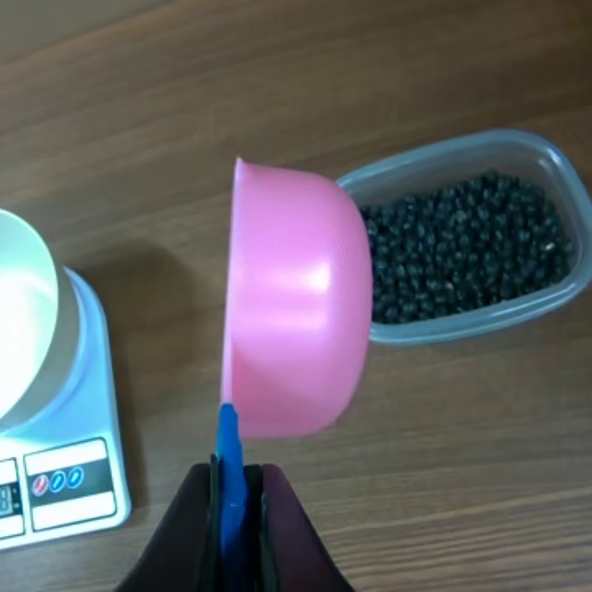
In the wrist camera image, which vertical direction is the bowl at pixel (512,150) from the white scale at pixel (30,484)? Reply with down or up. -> Up.
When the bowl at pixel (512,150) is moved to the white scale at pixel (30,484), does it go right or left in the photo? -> Left.
